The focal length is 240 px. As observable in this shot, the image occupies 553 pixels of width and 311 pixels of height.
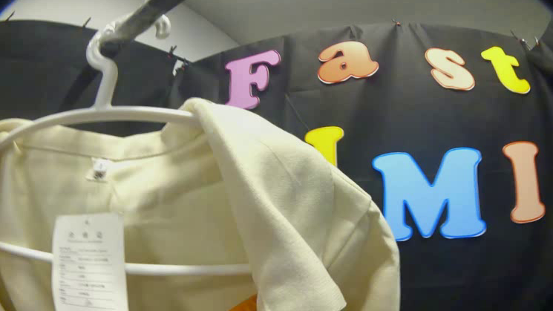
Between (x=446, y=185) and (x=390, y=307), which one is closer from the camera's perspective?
(x=390, y=307)

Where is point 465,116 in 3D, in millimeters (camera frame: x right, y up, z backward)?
(555, 164, -536)

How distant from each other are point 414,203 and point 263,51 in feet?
2.733

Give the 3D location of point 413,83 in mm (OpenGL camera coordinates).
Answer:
(422, 275, -627)

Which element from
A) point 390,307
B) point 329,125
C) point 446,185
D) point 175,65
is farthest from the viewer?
point 175,65

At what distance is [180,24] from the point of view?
1.682m

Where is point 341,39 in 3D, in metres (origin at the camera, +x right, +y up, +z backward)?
(0.238, 0.508, -0.781)

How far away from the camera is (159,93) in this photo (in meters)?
1.041

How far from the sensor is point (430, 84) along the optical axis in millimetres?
604

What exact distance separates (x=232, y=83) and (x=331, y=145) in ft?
1.652

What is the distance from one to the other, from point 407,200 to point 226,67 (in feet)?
2.924

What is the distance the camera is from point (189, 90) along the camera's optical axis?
1010mm

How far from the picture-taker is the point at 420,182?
53.9cm

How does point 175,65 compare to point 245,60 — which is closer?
point 245,60

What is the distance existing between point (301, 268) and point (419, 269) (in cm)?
58.5

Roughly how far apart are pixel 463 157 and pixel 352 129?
338mm

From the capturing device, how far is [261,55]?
0.898 m

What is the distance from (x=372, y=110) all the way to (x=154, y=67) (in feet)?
3.395

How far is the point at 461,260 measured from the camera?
1.396 feet

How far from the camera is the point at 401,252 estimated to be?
50.1 cm

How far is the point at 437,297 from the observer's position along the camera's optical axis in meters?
0.414

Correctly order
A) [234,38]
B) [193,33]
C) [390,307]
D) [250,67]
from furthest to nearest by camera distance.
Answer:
[234,38] > [193,33] > [250,67] > [390,307]

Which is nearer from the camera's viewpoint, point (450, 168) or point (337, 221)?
point (337, 221)
